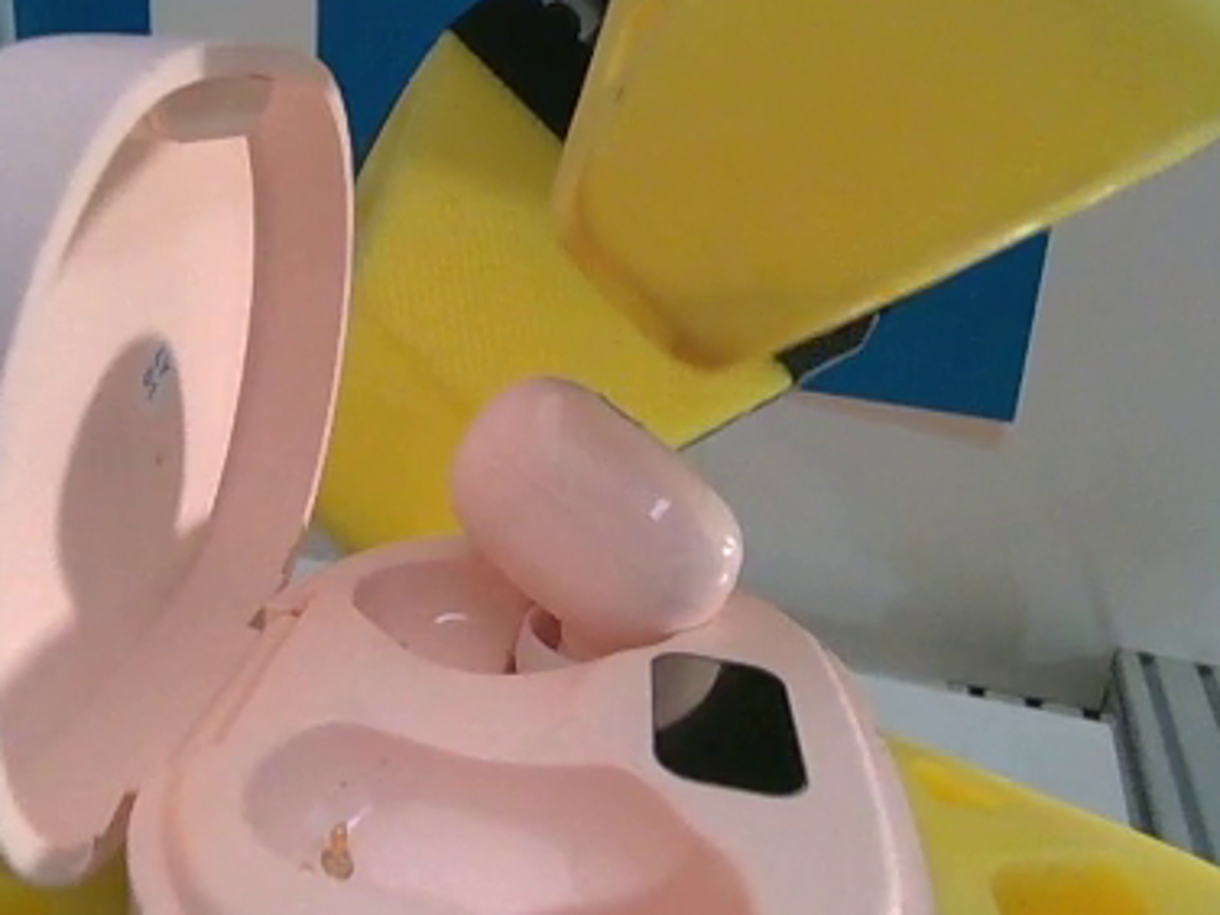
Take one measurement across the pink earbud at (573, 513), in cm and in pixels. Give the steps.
Actual span ≈ 2.2 cm
Opposite edges: (477, 417), (688, 628)
Span in the image = √((688 - 477)² + (628 - 417)²) = 298 px
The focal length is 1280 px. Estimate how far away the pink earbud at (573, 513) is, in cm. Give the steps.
Depth = focal length × actual span / span in the image = 1280 × 2.2 / 298 = 9.4 cm
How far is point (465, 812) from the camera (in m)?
0.071
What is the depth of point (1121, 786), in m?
0.599
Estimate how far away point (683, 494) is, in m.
0.092
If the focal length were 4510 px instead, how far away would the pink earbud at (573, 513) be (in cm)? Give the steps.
Depth = focal length × actual span / span in the image = 4510 × 2.2 / 298 = 33.3 cm
